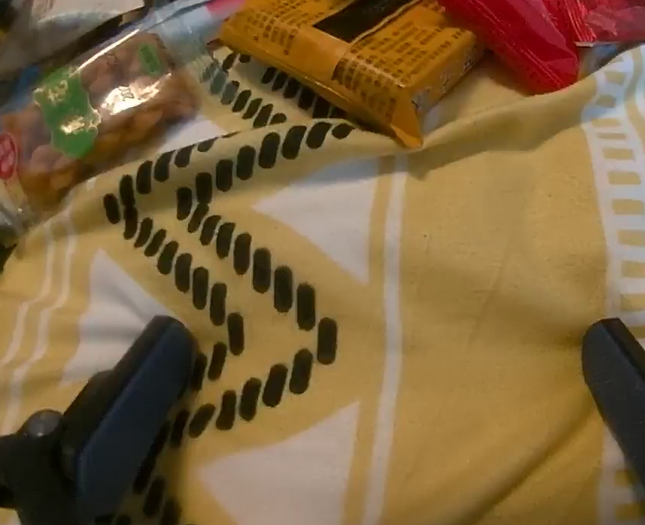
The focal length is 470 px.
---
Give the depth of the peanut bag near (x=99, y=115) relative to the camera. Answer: 13.2 cm.
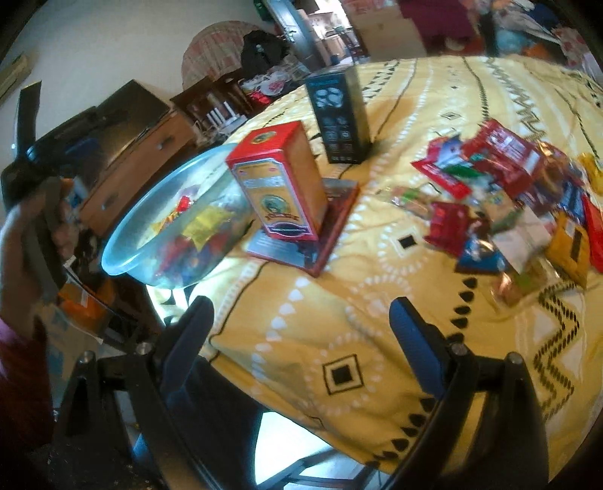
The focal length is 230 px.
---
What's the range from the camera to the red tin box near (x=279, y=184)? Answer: 25.3 cm.
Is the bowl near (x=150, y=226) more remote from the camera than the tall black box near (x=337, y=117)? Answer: Yes.
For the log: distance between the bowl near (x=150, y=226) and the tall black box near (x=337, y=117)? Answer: 49.3 cm.
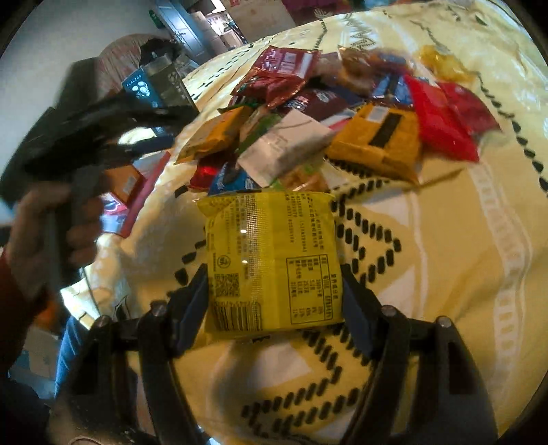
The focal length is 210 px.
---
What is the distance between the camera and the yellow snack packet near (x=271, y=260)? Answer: 10.6 cm.
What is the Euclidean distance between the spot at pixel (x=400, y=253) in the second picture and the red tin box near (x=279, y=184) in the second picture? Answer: 16.6 cm.
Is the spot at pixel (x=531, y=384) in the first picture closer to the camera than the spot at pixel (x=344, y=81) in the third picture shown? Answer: Yes.
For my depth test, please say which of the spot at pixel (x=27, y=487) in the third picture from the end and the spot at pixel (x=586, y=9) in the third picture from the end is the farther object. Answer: The spot at pixel (x=586, y=9) in the third picture from the end.
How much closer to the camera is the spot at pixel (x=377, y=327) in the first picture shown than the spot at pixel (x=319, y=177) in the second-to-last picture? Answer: 21.0 cm.
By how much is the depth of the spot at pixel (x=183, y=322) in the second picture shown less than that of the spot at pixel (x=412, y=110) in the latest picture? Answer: 6.6 cm.
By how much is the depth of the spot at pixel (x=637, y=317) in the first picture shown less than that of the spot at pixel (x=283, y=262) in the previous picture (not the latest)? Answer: 22.4 cm.
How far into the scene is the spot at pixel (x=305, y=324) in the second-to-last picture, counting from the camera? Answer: 24.1 cm.
